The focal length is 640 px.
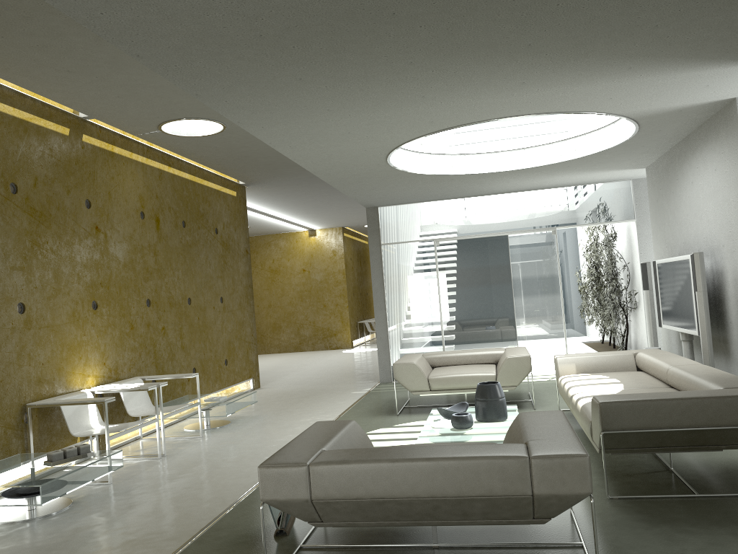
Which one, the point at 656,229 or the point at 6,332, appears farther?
the point at 656,229

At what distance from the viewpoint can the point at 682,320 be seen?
6526mm

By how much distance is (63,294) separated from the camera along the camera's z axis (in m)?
5.82

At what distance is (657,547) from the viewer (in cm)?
306

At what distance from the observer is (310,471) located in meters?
2.90

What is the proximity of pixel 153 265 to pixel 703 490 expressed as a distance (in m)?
5.94

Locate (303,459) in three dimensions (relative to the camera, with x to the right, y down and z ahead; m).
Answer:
(-0.31, 0.85, 2.97)

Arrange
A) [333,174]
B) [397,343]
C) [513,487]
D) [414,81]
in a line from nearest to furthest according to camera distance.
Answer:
[513,487] < [414,81] < [333,174] < [397,343]

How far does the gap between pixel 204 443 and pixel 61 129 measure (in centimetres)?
330

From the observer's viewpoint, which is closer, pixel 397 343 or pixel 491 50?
pixel 491 50

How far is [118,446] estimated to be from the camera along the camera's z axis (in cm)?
649

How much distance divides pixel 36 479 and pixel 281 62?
308cm

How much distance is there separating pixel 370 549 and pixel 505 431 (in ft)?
6.28

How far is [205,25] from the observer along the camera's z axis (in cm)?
315

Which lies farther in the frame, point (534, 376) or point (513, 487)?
point (534, 376)

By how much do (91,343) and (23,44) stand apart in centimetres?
281

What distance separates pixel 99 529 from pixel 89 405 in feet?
6.33

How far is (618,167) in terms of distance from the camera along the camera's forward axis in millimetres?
8135

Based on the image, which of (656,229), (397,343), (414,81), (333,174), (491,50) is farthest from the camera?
(397,343)

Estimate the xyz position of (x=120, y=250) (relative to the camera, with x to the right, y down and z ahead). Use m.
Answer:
(-2.64, -0.28, 6.79)

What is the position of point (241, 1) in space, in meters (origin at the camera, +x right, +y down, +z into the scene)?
(-0.59, -1.26, 2.93)

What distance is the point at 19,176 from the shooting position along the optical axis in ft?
17.7

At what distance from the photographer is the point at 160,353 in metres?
7.41
